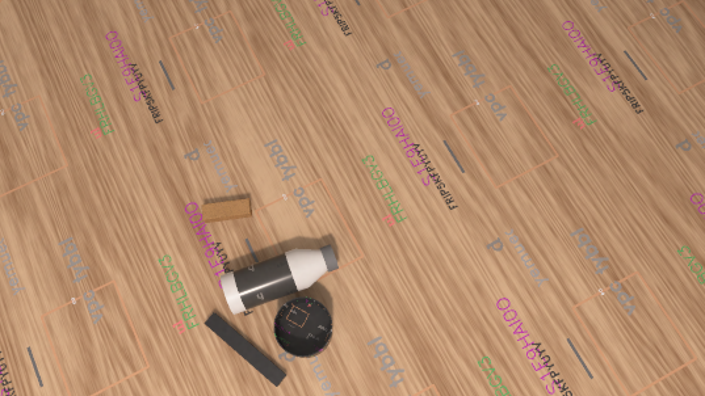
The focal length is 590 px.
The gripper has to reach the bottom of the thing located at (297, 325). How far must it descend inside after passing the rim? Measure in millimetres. 36
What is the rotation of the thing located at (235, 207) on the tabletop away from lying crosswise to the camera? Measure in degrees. 8
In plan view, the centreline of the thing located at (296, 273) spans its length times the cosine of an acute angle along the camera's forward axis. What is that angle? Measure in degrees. 68
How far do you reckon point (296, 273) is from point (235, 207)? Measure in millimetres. 118
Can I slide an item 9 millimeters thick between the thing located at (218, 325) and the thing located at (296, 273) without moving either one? yes
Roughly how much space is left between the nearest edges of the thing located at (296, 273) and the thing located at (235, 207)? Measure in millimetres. 63
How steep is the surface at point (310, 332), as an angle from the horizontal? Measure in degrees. 0
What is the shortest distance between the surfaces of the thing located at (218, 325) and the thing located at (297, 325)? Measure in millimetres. 20
